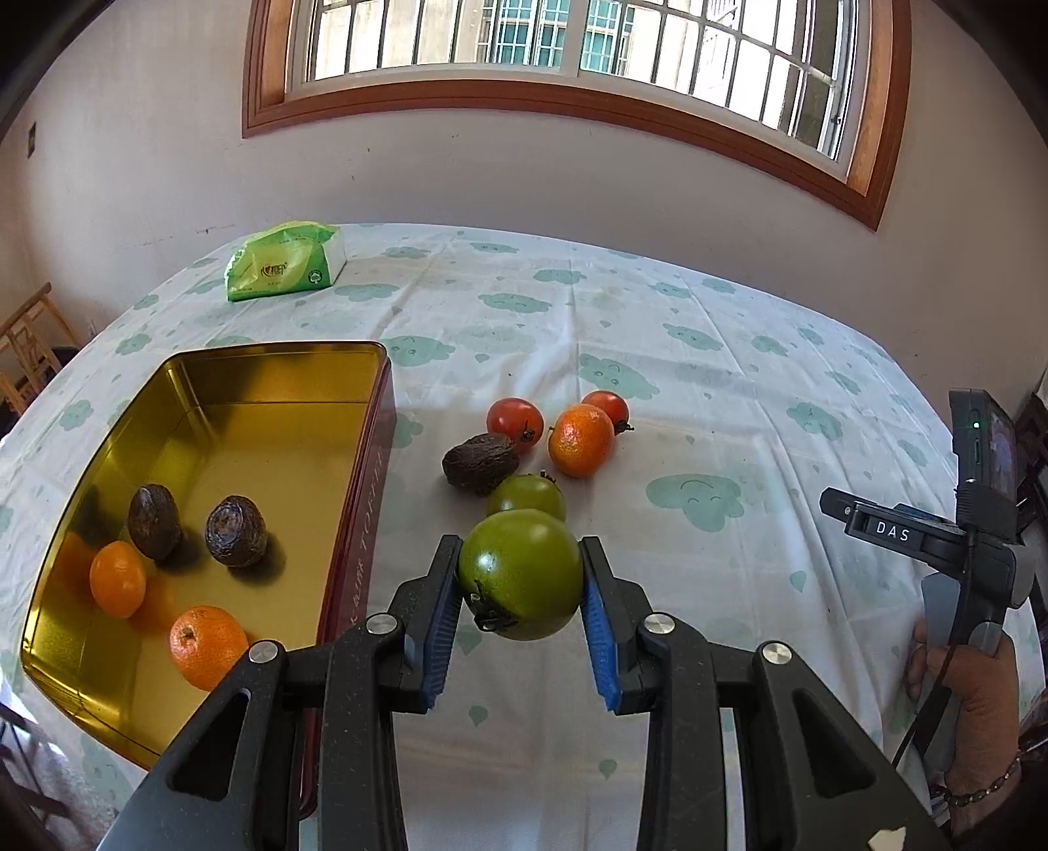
Where in 3D space is the green packet, relative to the camera? Use the camera axes x right, y down, z forward and give the answer in cm.

[-24.6, -20.5, 35.0]

